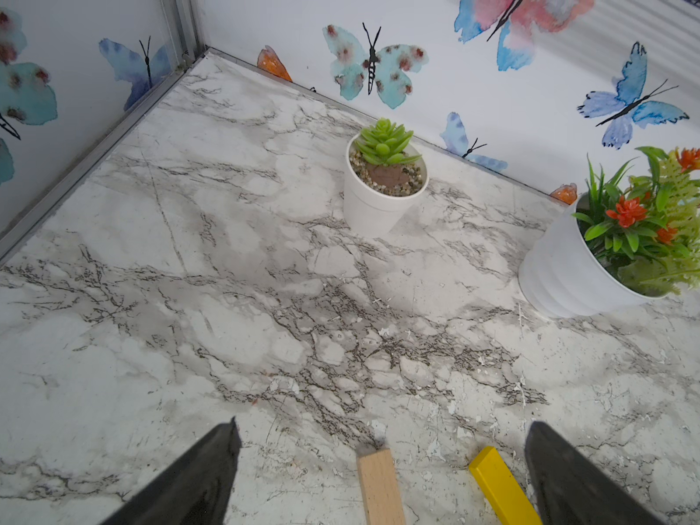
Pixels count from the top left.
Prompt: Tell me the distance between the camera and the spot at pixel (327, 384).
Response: About 28.6 cm.

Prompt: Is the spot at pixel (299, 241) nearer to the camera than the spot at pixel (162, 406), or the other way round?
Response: The spot at pixel (162, 406).

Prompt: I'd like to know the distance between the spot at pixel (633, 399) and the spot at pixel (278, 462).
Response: About 43.7 cm.

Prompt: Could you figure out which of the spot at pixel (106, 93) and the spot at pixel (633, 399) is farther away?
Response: The spot at pixel (106, 93).

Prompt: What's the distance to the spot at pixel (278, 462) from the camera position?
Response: About 25.2 cm.

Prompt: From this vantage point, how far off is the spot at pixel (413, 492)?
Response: About 25.9 cm.

